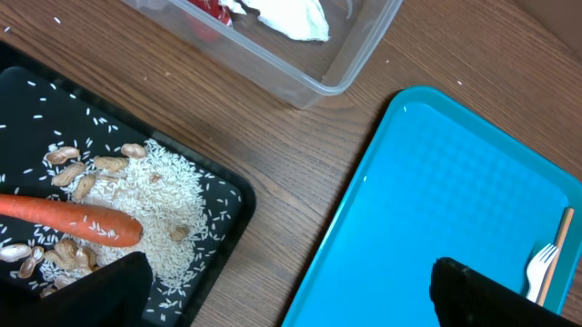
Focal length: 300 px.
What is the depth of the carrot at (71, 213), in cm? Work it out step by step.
Real size: about 2.4 cm
Endpoints: (67, 231), (74, 203)
Size in the image = sqrt((74 - 67)^2 + (231 - 203)^2) = 29 px
Depth = focal length * real size / size in the image = 300 * 2.4 / 29 = 24.8 cm
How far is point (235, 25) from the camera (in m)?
0.313
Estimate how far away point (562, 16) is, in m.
0.373
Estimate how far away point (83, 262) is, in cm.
25.9
